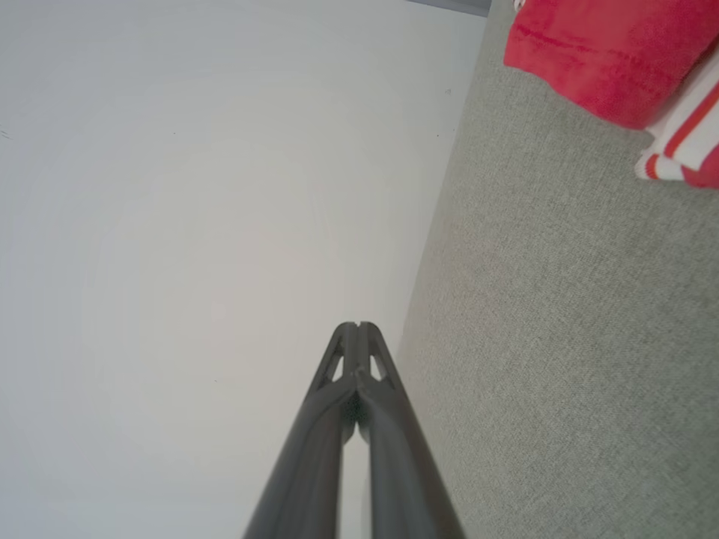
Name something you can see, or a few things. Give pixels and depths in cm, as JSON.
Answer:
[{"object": "garment", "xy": [631, 61], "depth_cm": 12.0}]

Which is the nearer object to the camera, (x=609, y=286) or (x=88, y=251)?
(x=609, y=286)

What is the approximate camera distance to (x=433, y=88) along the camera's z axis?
1.905ft

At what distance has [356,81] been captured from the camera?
56.8 centimetres

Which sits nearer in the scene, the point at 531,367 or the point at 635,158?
the point at 635,158

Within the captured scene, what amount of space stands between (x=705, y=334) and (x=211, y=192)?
58.6cm

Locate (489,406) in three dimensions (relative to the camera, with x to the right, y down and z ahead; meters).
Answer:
(0.083, 0.088, 0.240)

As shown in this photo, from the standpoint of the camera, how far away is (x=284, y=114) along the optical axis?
577 millimetres

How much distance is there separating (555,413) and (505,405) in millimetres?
42

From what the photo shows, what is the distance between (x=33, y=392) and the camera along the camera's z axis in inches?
27.86

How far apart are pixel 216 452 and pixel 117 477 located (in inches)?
10.71

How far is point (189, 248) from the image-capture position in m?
0.594

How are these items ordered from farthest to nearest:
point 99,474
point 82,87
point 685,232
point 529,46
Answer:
point 99,474, point 82,87, point 529,46, point 685,232

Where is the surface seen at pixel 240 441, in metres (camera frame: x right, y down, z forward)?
(-0.248, 0.357, 0.760)

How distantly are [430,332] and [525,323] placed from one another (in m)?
0.158

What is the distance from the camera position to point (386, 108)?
1.934ft

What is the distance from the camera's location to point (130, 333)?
0.684 metres

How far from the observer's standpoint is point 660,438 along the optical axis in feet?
0.438
